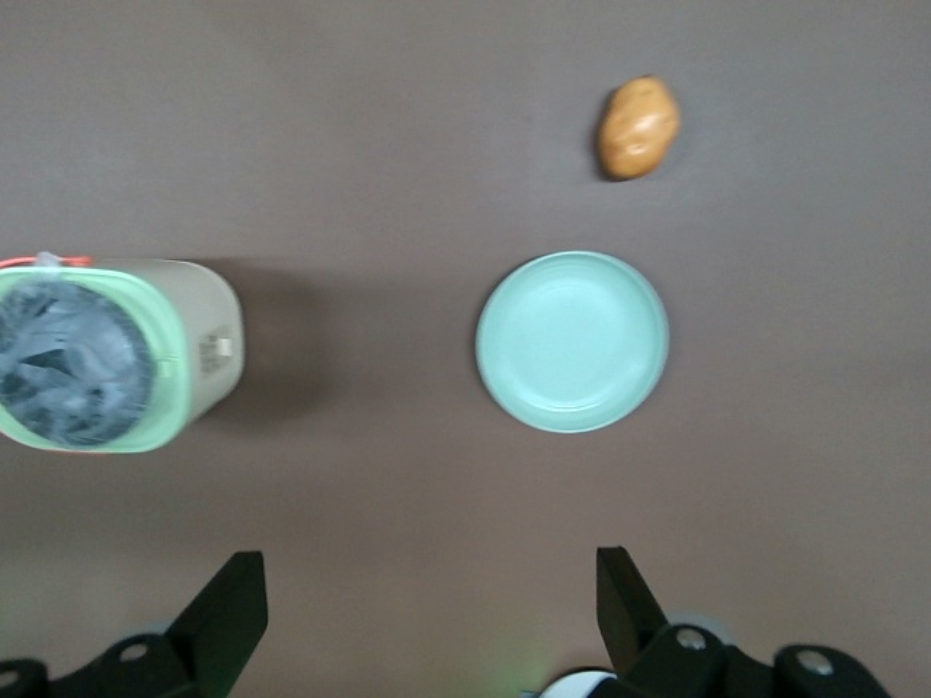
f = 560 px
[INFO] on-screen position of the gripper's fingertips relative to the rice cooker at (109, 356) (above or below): below
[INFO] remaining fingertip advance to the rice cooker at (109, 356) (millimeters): 292
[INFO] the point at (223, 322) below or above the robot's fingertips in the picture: above
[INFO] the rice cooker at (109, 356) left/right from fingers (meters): left by 0.282
